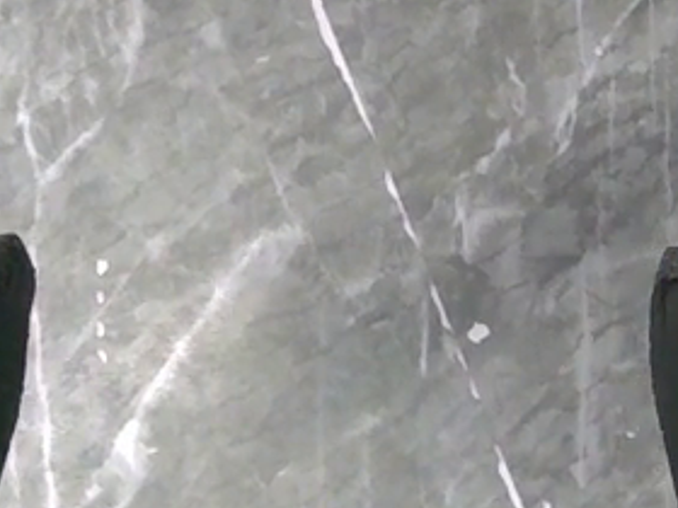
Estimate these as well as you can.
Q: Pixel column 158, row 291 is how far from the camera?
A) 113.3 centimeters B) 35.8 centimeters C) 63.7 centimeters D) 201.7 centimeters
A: B) 35.8 centimeters
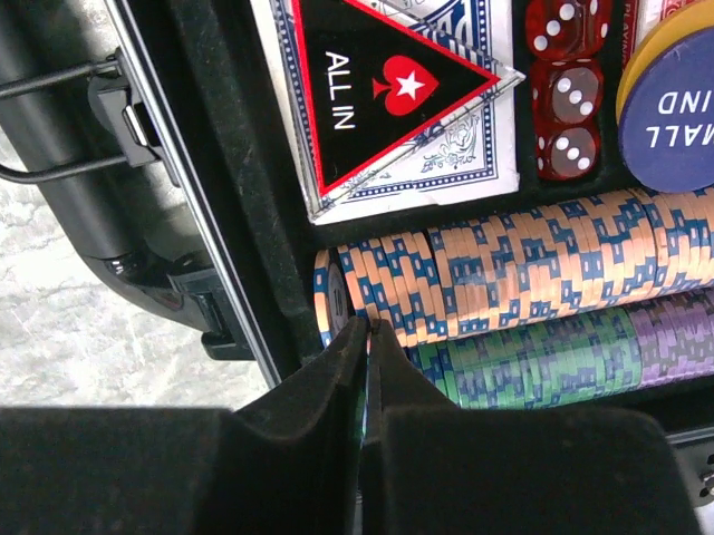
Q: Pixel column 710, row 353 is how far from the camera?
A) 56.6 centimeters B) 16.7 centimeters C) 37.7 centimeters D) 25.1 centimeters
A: B) 16.7 centimeters
